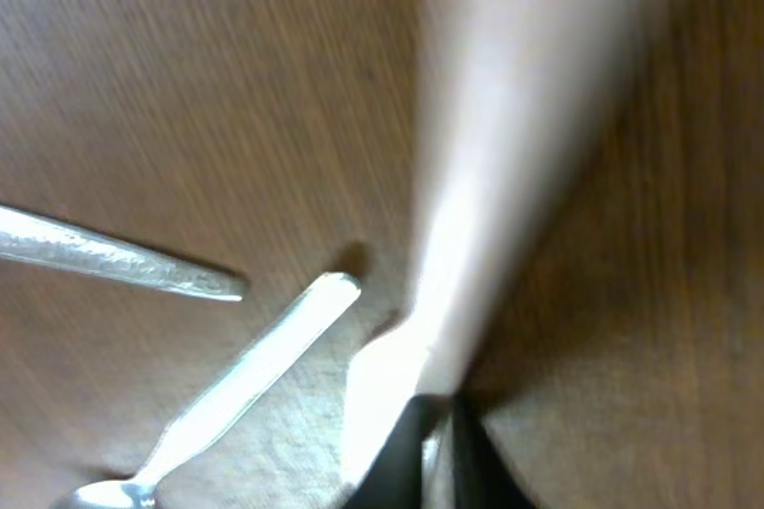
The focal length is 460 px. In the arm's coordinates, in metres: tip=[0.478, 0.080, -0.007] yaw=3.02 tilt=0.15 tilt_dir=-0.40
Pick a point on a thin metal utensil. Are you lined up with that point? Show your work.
Thin metal utensil: pixel (31, 239)
Spot straight below the gripper: (441, 406)
Error right in the picture ~ -0.090 m
Error up in the picture ~ 0.032 m
Picture right, in the arm's axes = (cos(yaw), sin(yaw)) = (cos(3.02), sin(3.02)) = (-0.993, 0.121)
Picture up, in the arm's axes = (-sin(yaw), cos(yaw)) = (-0.121, -0.993)
Move = error right * picture right + error up * picture up = -0.090 * (-0.993, 0.121) + 0.032 * (-0.121, -0.993) = (0.085, -0.043) m
Target = tip + move = (0.478, 0.080) + (0.085, -0.043) = (0.563, 0.037) m
Length of the move = sqrt(0.085**2 + (-0.043)**2) = 0.095 m
Lined up (within 0.02 m)? 0.095 >= 0.02, so no
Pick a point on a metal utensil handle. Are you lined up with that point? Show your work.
Metal utensil handle: pixel (197, 429)
Spot straight below the gripper: (441, 406)
Error right in the picture ~ -0.062 m
Error up in the picture ~ -0.018 m
Picture right, in the arm's axes = (cos(yaw), sin(yaw)) = (cos(3.02), sin(3.02)) = (-0.993, 0.121)
Picture up, in the arm's axes = (-sin(yaw), cos(yaw)) = (-0.121, -0.993)
Move = error right * picture right + error up * picture up = -0.062 * (-0.993, 0.121) + (-0.018) * (-0.121, -0.993) = (0.064, 0.010) m
Target = tip + move = (0.478, 0.080) + (0.064, 0.010) = (0.542, 0.090) m
Length of the move = sqrt(0.064**2 + 0.010**2) = 0.065 m
Lined up (within 0.02 m)? 0.065 >= 0.02, so no
